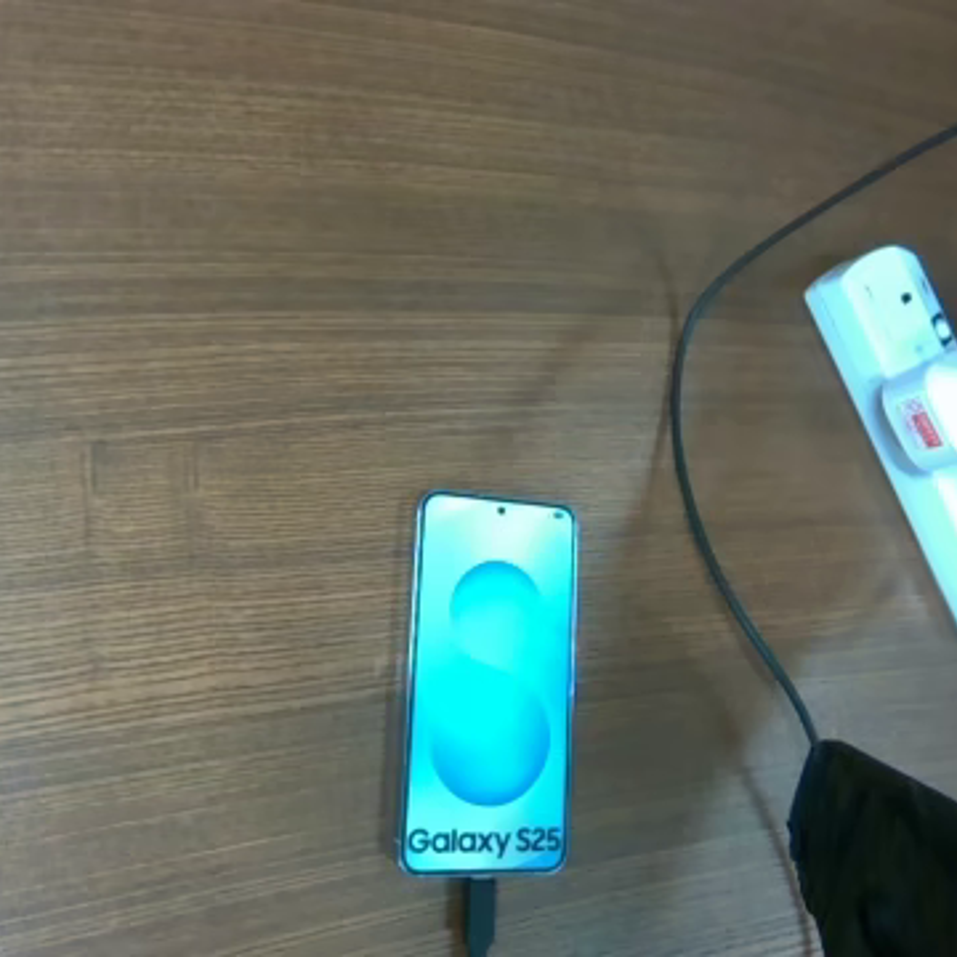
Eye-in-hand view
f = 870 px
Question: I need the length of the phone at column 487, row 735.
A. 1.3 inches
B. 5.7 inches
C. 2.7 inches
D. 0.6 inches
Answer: B. 5.7 inches

